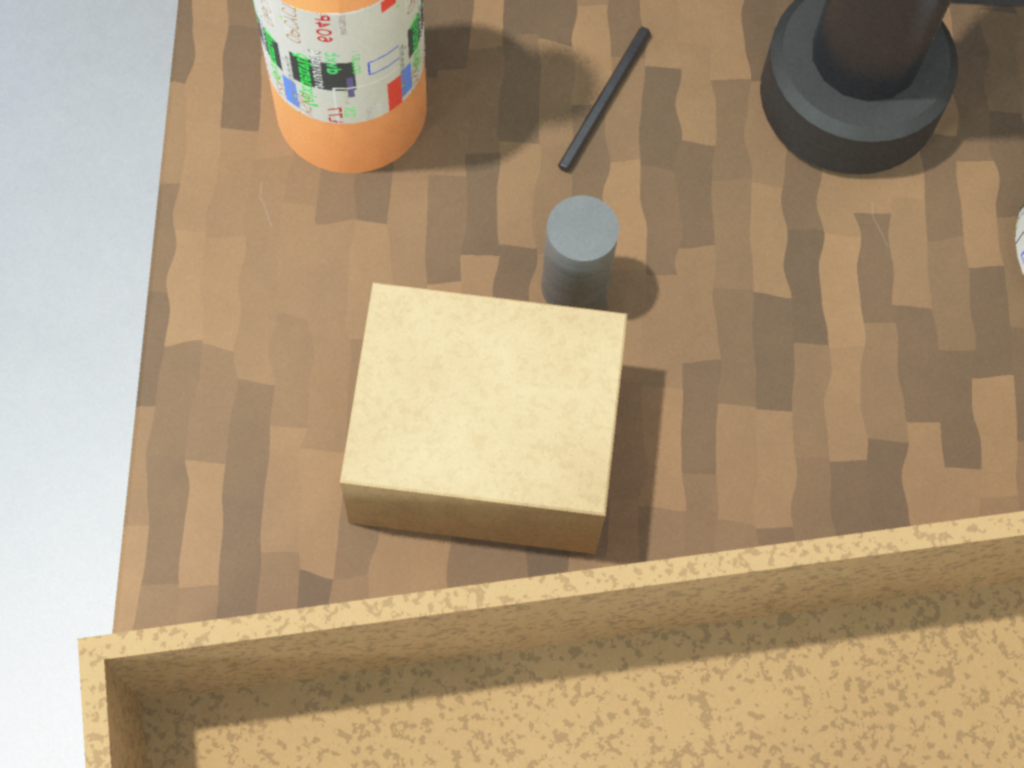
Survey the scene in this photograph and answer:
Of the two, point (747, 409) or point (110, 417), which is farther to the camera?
point (110, 417)

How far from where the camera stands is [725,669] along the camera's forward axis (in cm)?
63.9

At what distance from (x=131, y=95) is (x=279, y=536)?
44.01 inches

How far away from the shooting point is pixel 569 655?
25.17 inches

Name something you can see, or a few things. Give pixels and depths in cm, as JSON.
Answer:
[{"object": "cylinder", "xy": [579, 253], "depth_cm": 64.2}, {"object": "box", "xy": [484, 418], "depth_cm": 62.0}]

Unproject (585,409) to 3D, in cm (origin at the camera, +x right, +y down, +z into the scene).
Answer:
(2.5, 0.9, 62.2)

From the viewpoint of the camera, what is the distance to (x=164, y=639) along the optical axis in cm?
56.5

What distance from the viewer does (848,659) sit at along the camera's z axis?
641mm

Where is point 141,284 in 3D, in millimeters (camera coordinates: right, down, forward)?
(-334, -90, 1622)

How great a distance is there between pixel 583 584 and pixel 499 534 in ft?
0.254

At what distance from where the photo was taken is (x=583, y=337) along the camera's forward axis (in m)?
0.631

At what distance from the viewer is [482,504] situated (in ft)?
2.015

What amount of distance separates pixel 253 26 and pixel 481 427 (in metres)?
0.217

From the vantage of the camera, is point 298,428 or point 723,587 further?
point 298,428

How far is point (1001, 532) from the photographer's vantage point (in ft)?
1.917

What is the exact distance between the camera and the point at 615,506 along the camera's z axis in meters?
0.662

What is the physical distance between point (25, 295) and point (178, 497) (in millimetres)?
1013

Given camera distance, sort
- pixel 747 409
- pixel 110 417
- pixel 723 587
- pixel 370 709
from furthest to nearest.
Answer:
pixel 110 417, pixel 747 409, pixel 370 709, pixel 723 587
